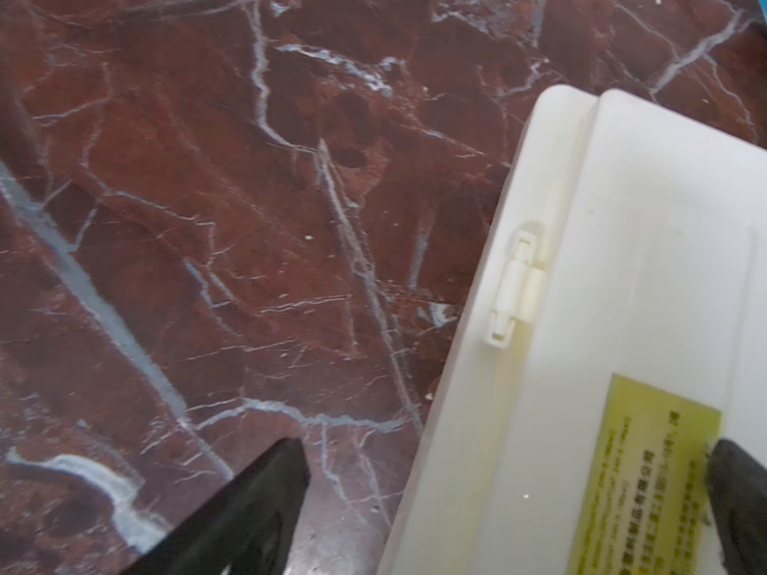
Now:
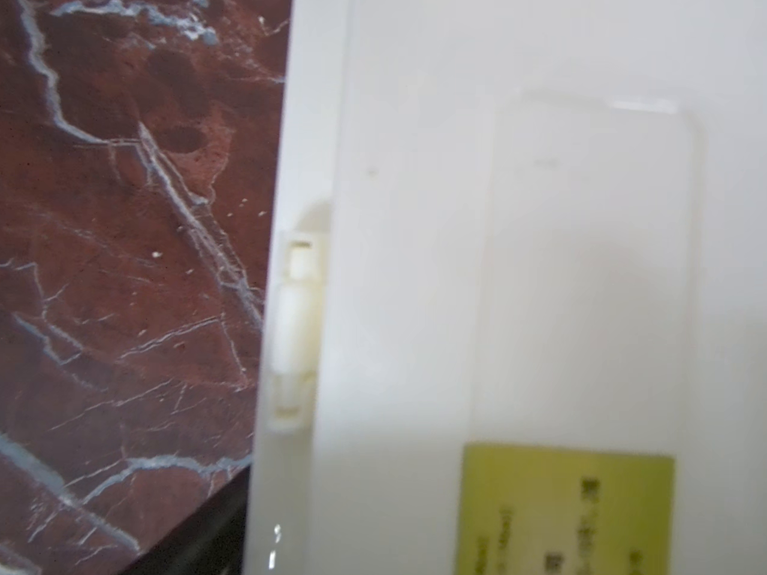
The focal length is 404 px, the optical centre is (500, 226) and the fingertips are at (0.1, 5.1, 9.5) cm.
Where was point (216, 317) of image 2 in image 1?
[343, 296]
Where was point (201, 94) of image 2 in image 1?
[371, 129]
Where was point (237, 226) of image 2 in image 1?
[376, 230]
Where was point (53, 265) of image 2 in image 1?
[227, 227]
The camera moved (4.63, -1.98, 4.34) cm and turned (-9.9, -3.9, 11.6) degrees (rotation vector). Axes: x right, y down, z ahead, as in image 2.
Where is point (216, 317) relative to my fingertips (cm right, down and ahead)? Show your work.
In image 1: (343, 296)
Lens distortion: small
Corrected for the turn = (343, 296) rotated by (9.9, 3.9, -11.6) degrees = (386, 251)
Disparity in x = 386 - 216 = 170 px
Pixels from centre = 386 - 500 = -114 px
Depth = (focal length × move right - pixels from centre × move ahead) / disparity = (404 × 4.63 - (-114) × 4.34) / 170 = (1870.52 - (-494.76)) / 170 = 2365.28 / 170 = 13.9 cm
Right of the camera ≈ -9.8 cm
Down from the camera ≈ 2.9 cm
From the fingertips = (right, down, depth) - fingertips = (-9.8, 2.9, 13.9) - (0.1, 5.1, 9.5) = (-9.9, -2.2, 4.4) cm
Between the fingers? no
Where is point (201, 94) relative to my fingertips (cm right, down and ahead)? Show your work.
In image 1: (371, 129)
Lens distortion: small
Corrected for the turn = (371, 129) rotated by (9.9, 3.9, -11.6) degrees = (370, 81)
Disparity in x = 370 - 201 = 169 px
Pixels from centre = 370 - 500 = -130 px
Depth = (focal length × move right - pixels from centre × move ahead) / disparity = (404 × 4.63 - (-130) × 4.34) / 169 = (1870.52 - (-564.2)) / 169 = 2434.72 / 169 = 14.4 cm
Right of the camera ≈ -10.7 cm
Down from the camera ≈ -4.4 cm
From the fingertips = (right, down, depth) - fingertips = (-10.7, -4.4, 14.4) - (0.1, 5.1, 9.5) = (-10.8, -9.5, 4.9) cm
Between the fingers? no
